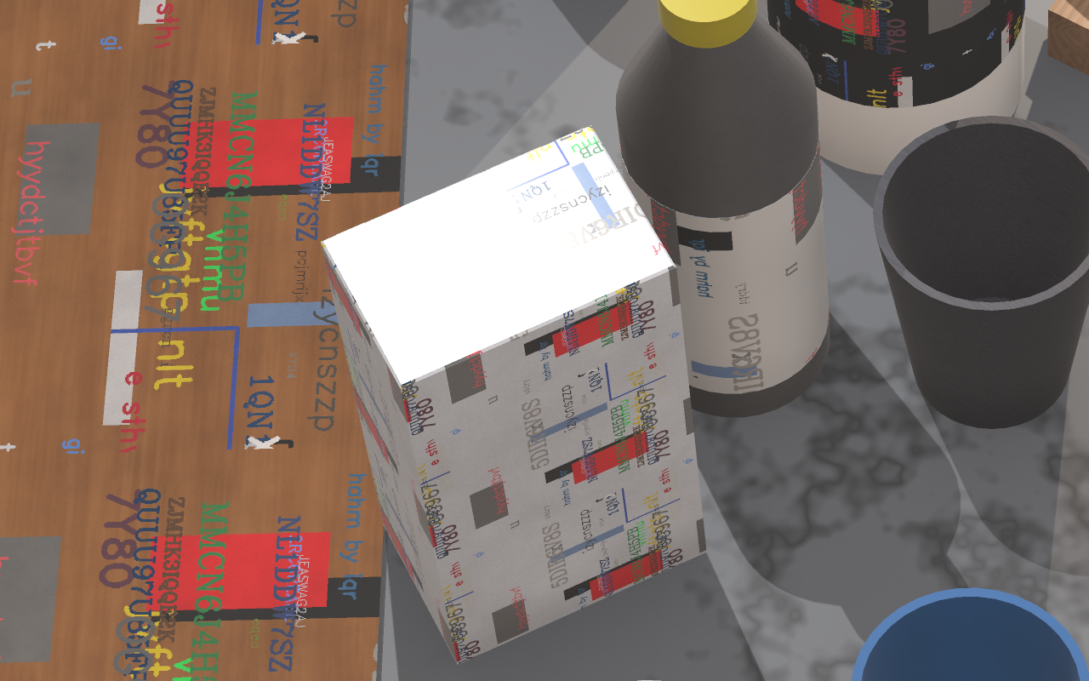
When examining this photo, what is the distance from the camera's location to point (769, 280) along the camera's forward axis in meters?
1.43

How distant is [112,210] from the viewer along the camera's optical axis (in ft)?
7.74

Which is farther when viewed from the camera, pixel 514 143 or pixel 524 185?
pixel 514 143

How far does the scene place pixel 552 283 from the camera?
1.33m

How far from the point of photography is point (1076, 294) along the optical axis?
1419mm

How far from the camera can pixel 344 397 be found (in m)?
2.28

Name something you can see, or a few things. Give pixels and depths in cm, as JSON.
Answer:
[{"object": "bottle", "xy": [732, 198], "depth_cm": 138.9}]

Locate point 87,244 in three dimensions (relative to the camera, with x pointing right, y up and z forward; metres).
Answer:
(-0.240, 0.050, 2.348)

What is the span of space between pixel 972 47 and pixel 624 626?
22.7 centimetres

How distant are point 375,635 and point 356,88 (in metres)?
0.34

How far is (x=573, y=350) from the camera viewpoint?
133.7 centimetres

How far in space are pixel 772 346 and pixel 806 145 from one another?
0.09 metres

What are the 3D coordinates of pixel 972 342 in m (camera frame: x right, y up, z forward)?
(0.136, -0.001, 1.427)

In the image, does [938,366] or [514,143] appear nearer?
[938,366]

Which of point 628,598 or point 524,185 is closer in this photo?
point 524,185

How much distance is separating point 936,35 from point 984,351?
0.377 feet

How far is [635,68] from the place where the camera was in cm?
138.8

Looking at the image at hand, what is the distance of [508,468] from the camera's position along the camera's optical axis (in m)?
1.37
